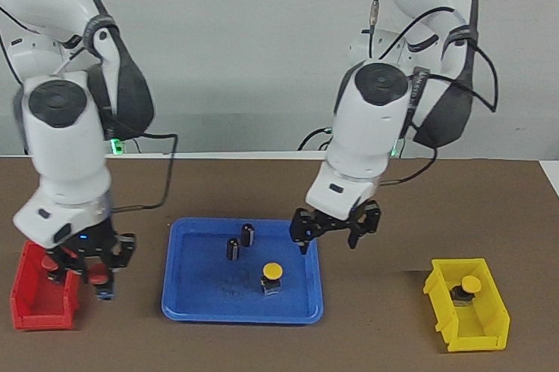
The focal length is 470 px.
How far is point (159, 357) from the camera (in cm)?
92.0
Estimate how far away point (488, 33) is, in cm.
165.7
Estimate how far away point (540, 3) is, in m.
1.565
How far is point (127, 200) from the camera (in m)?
1.149
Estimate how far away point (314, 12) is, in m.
1.562
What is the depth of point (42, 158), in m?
0.535
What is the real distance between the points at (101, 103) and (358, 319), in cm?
66.5
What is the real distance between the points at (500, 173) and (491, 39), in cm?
74.4
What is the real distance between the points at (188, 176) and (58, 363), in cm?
55.6
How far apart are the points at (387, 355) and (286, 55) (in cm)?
119.4
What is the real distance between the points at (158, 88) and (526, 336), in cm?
143.8
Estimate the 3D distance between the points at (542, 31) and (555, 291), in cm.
114.2
